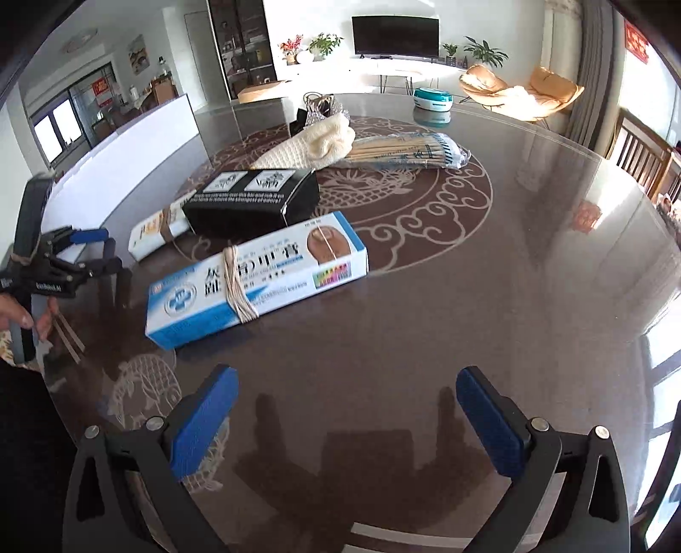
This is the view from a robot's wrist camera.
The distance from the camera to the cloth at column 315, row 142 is 0.216 metres.
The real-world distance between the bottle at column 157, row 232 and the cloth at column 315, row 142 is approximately 0.170 metres.
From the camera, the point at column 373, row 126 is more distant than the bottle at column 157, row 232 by 0.125 metres.
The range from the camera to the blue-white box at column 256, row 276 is 0.142 metres.
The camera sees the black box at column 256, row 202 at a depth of 0.169 metres.
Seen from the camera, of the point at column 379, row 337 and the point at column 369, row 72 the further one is the point at column 369, row 72.
